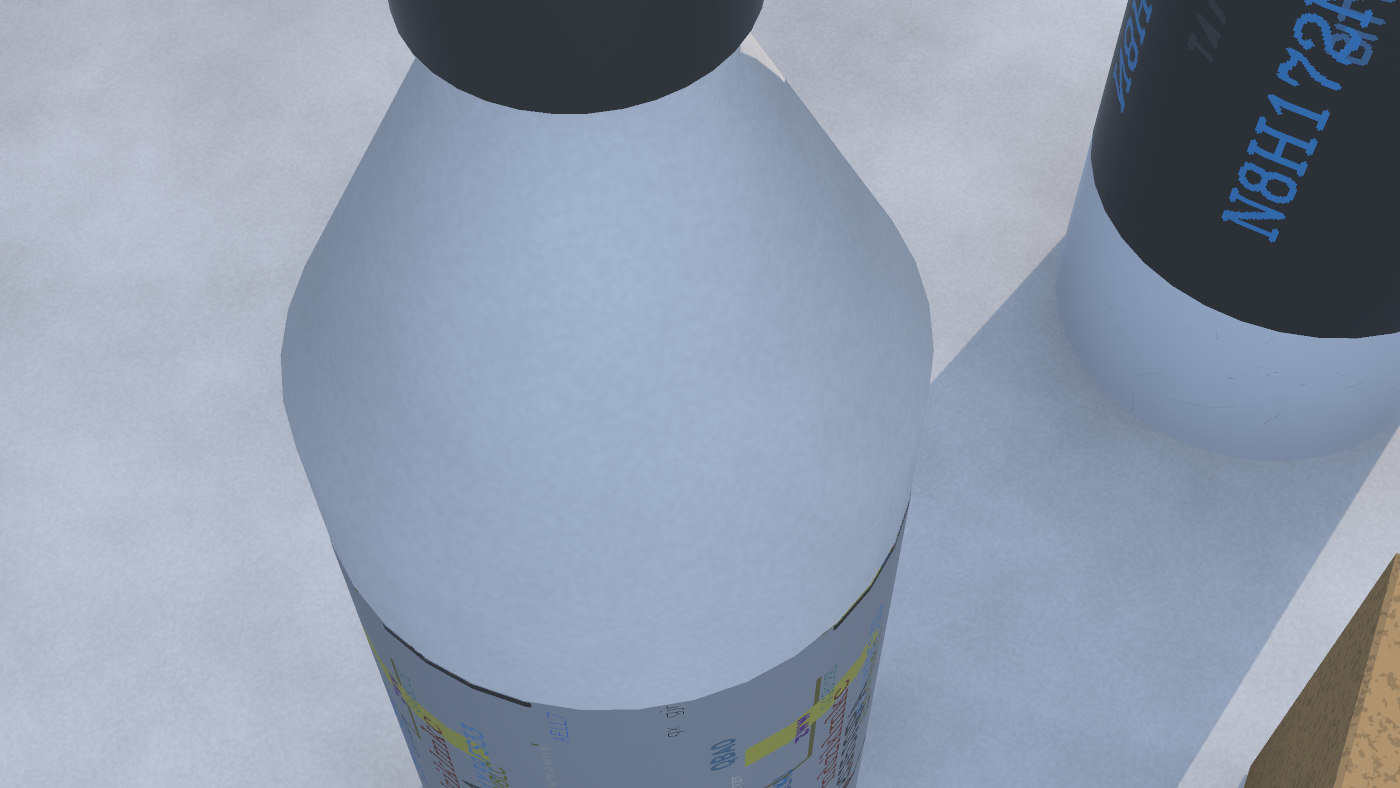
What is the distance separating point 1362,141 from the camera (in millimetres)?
255

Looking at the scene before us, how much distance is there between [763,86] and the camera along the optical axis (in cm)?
14.4

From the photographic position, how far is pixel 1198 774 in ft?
0.956

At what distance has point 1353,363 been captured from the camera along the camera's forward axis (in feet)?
0.986

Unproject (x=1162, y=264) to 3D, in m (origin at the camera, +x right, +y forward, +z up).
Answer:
(0.081, 0.299, 0.023)

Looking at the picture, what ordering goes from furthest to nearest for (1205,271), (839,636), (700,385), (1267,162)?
(1205,271) > (1267,162) > (839,636) > (700,385)

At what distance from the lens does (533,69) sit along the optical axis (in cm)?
12.3

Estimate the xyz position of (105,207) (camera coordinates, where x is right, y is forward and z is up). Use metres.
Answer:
(-0.127, 0.364, 0.040)

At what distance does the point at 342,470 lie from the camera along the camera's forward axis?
16.0cm

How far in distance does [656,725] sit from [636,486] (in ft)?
0.123

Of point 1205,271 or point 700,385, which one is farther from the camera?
point 1205,271

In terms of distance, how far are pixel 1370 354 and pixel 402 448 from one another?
0.675 feet

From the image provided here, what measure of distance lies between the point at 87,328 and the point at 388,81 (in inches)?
3.46

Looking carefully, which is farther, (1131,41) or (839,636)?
(1131,41)

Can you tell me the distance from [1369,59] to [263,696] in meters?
0.208

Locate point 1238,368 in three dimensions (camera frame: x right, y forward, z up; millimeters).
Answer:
(97, 306, 5)

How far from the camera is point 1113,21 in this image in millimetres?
394

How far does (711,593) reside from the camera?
0.156 meters

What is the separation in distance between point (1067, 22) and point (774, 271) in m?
0.271

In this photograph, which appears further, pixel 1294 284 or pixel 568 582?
pixel 1294 284

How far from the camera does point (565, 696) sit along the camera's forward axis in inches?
6.67

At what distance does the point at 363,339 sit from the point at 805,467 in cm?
4.1

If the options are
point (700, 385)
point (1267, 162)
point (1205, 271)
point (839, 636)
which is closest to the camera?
point (700, 385)
